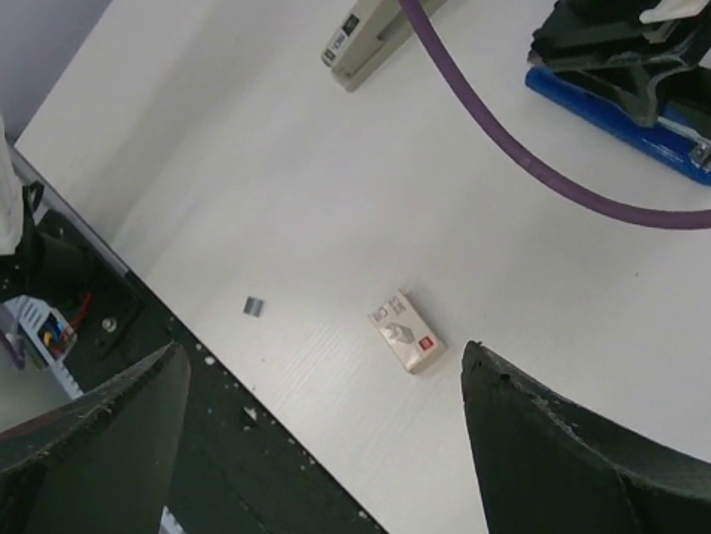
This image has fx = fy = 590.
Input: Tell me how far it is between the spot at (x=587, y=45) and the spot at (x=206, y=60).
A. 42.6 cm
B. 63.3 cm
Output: A
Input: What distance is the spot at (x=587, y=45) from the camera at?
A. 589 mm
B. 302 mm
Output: B
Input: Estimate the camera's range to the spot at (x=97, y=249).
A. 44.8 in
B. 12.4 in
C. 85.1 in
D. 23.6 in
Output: D
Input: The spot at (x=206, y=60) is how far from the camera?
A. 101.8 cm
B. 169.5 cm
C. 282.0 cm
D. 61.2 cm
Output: D
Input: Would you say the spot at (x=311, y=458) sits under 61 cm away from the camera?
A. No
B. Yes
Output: B
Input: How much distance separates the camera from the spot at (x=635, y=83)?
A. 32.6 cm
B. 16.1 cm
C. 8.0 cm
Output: A
